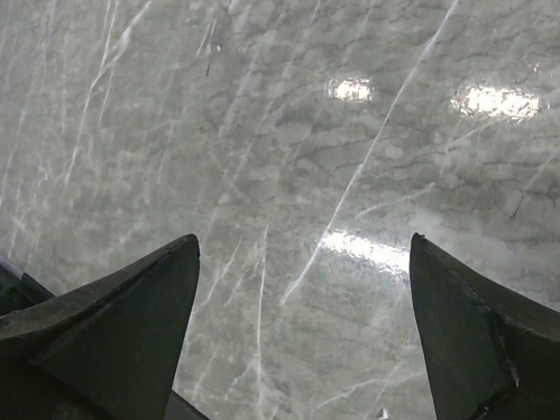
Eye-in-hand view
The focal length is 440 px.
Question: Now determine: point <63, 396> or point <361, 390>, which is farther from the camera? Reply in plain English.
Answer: point <361, 390>

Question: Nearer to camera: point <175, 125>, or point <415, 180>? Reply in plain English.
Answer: Point <415, 180>, by the look of it.

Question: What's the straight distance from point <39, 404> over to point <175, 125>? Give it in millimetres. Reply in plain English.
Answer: ~281 mm

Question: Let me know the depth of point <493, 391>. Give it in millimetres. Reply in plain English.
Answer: The camera is 75 mm from point <493, 391>.

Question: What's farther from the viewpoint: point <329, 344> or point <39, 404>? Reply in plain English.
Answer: The more distant is point <329, 344>.

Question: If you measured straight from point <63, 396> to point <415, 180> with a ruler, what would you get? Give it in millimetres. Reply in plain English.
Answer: They're about 173 mm apart.

